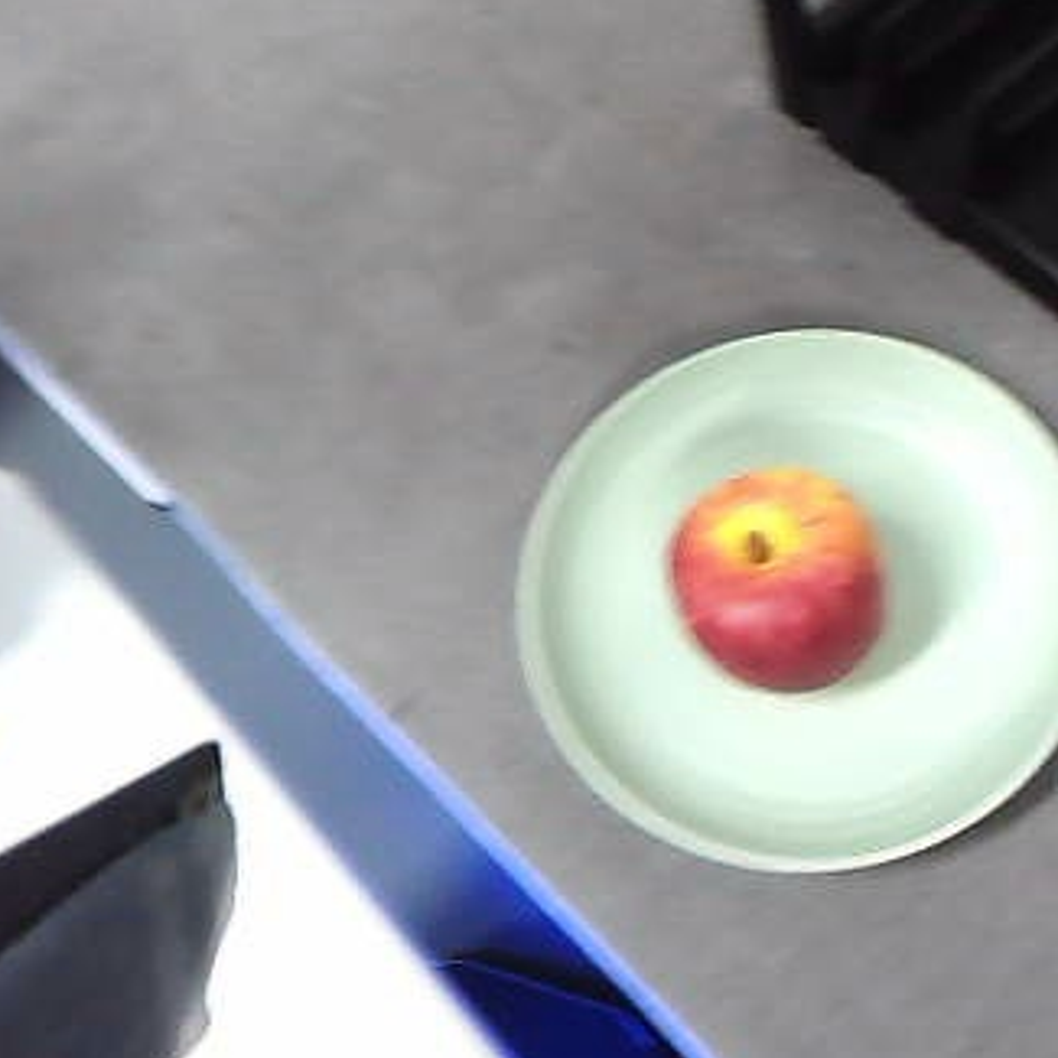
If a short strip of tape had to go all the way around its width, which is it less likely to reach around, the green plate @ x=857, y=773 or the apple?
the green plate

Would placing the apple require less free space than placing the green plate @ x=857, y=773?
yes

